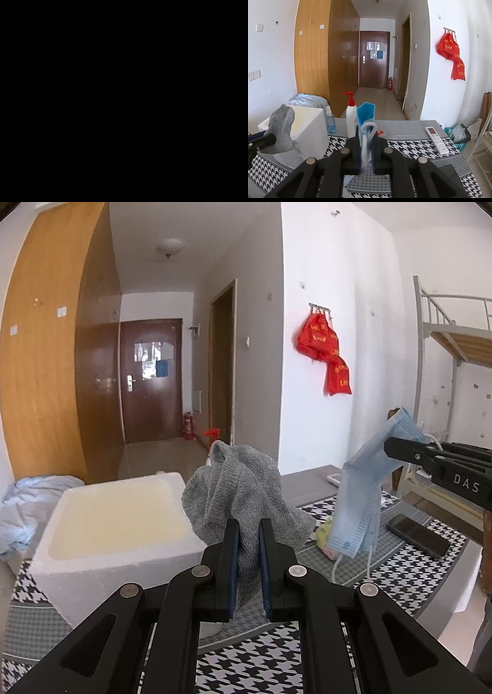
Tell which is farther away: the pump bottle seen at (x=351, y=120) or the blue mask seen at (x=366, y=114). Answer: the pump bottle
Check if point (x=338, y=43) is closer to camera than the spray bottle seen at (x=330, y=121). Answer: no
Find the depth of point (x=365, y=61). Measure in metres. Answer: about 3.71m
